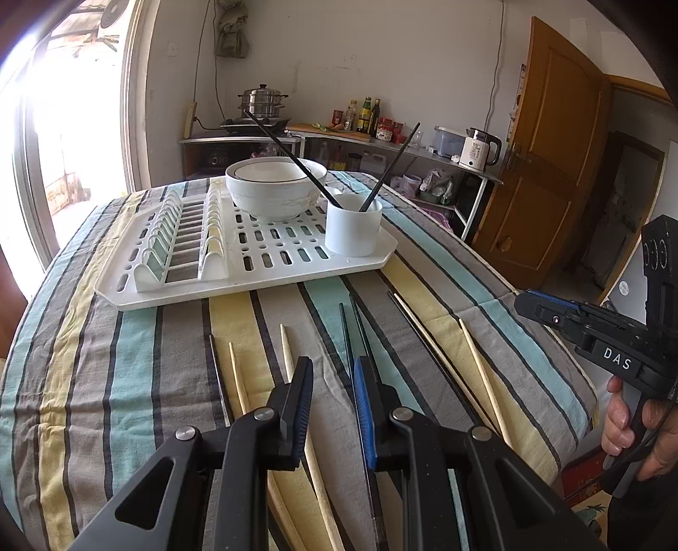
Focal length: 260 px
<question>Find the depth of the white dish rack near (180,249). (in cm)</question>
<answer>Maybe 29.7 cm.</answer>
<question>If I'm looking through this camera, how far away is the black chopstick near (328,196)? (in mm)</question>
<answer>Its depth is about 296 mm.</answer>
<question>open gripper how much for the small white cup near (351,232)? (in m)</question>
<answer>Around 0.064 m across.</answer>
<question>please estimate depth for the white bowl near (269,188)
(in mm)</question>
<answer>Roughly 305 mm.</answer>
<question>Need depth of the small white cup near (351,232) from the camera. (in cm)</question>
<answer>The camera is 29.7 cm from the small white cup near (351,232).</answer>
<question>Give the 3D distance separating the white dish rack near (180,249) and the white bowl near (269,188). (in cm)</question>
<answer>I'd say 14.4 cm.</answer>
